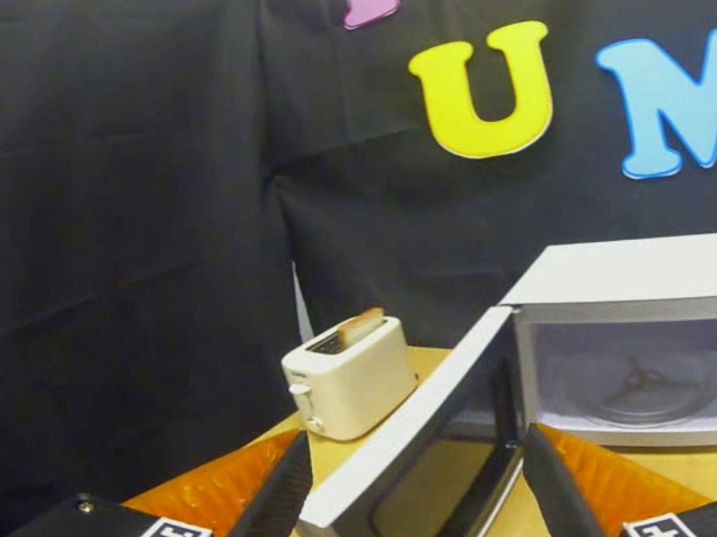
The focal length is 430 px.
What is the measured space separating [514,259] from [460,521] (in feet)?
2.11

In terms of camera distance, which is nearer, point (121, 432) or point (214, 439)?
point (121, 432)

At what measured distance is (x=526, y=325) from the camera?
0.42 m

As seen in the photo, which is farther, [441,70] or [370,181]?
[370,181]

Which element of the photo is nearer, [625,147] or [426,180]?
[625,147]

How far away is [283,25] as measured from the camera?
3.384 feet

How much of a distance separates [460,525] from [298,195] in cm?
99.0

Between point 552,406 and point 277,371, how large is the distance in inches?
31.03

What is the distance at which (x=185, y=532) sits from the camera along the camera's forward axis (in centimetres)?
7.2

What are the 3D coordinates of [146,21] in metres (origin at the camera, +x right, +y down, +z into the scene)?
(-0.567, -0.700, 0.812)

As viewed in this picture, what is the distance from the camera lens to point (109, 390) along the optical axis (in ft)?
2.59

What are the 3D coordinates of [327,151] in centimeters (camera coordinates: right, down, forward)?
(-8.6, -34.2, 106.0)

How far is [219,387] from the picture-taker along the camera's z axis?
99.4 centimetres

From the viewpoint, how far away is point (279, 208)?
115.3 centimetres

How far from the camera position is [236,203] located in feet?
3.47

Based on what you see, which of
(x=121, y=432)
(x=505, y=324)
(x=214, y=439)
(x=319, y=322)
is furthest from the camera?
(x=319, y=322)

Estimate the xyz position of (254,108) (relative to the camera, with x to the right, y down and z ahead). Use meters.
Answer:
(-0.297, -0.499, 1.084)

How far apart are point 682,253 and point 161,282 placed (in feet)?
3.24

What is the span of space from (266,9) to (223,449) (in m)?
1.41

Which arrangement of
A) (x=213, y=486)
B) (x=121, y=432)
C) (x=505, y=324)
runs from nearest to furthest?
1. (x=213, y=486)
2. (x=505, y=324)
3. (x=121, y=432)

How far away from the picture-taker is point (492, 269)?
0.88 m

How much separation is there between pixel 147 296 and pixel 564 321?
83.4 cm

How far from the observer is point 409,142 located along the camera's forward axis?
92.4 cm
